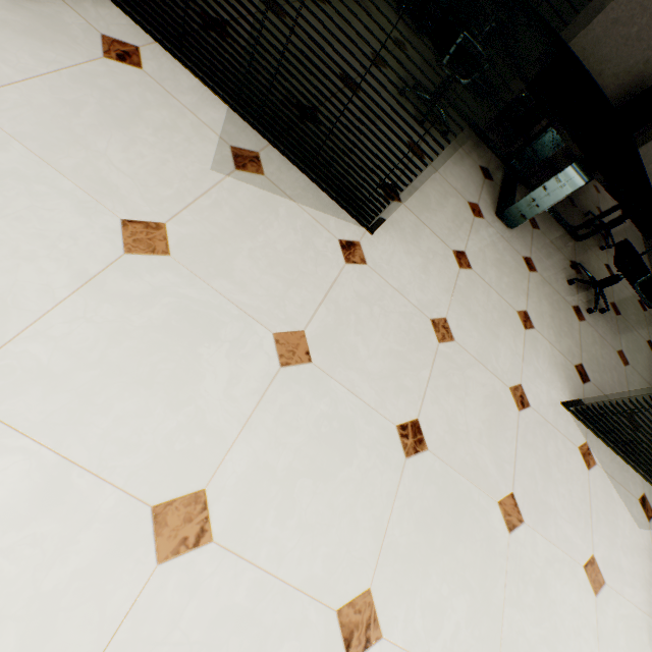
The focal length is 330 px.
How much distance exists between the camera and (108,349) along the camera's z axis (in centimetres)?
111

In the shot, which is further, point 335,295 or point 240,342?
point 335,295

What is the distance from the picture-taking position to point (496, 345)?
2.29 metres

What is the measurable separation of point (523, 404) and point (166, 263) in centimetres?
229

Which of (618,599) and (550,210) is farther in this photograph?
(550,210)

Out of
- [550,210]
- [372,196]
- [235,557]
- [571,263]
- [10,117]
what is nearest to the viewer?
[235,557]

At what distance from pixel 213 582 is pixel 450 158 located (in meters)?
3.48

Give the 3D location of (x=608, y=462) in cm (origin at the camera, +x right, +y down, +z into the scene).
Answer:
(215, 103, 247)

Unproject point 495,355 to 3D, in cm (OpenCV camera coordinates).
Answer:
(117, 20, 224)

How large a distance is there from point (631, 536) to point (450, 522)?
1759mm

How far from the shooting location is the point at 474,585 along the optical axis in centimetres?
149

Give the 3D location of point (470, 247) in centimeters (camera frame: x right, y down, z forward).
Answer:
(116, -63, 262)

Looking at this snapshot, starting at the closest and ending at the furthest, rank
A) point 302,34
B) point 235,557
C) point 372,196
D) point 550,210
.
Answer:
point 235,557 → point 372,196 → point 302,34 → point 550,210

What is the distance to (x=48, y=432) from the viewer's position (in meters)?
0.96

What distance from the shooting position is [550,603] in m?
1.67

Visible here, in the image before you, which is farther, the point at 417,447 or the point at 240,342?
the point at 417,447

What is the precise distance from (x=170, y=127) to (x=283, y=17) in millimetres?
1708

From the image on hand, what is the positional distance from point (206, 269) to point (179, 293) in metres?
0.17

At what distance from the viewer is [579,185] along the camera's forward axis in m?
2.61

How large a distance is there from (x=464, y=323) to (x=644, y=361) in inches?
120

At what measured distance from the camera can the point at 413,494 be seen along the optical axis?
59.1 inches

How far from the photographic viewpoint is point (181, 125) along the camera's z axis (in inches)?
63.6

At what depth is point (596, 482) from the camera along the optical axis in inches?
90.2
